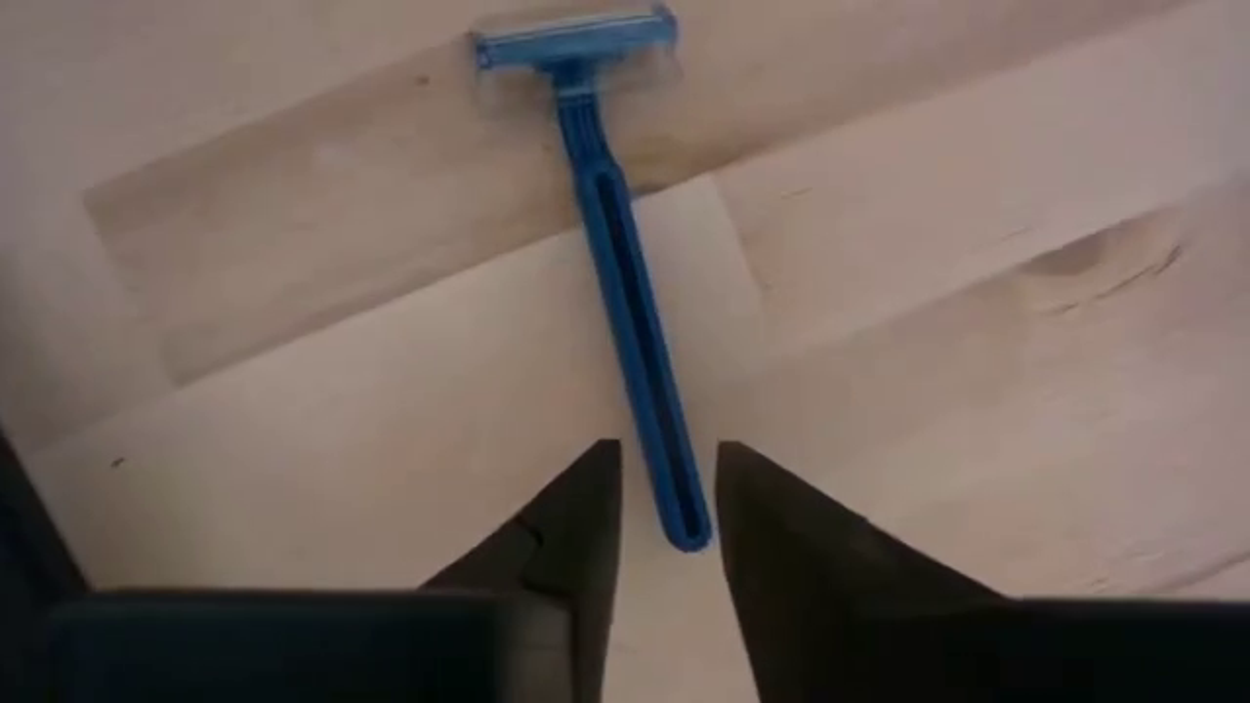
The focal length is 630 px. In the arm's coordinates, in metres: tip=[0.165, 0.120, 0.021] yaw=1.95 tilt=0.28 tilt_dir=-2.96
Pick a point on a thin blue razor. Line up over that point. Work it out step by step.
Thin blue razor: at (624, 293)
Where the gripper would land: (660, 429)
Offset right in the picture ≈ -0.009 m
Offset up in the picture ≈ 0.029 m
Picture right, in the arm's axes = (cos(yaw), sin(yaw)) = (cos(1.95), sin(1.95)) = (-0.370, 0.929)
Picture up, in the arm's axes = (-sin(yaw), cos(yaw)) = (-0.929, -0.370)
Move = offset right × picture right + offset up × picture up = -0.009 × (-0.370, 0.929) + 0.029 × (-0.929, -0.370) = (-0.024, -0.019) m
New position = tip + move = (0.165, 0.120) + (-0.024, -0.019) = (0.141, 0.101) m
Distance to move = √((-0.024)² + (-0.019)²) = 0.031 m
Lined up before moving (within 0.02 m)? 0.031 ≥ 0.02, so no
